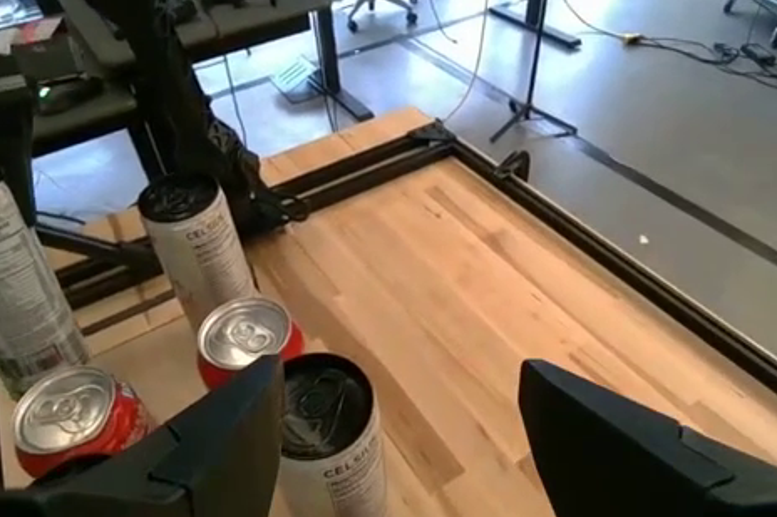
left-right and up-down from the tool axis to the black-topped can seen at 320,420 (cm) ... left by 3.0 / down by 8.3
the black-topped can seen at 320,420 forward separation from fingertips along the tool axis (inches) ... 4.1
